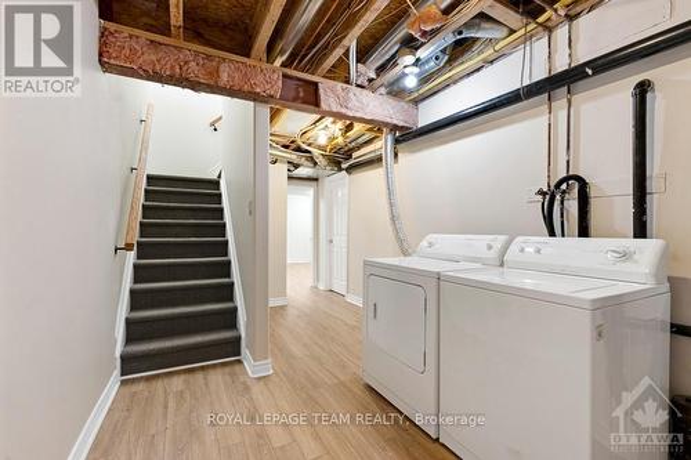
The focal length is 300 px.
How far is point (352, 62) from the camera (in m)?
2.575
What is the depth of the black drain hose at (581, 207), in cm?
183.5
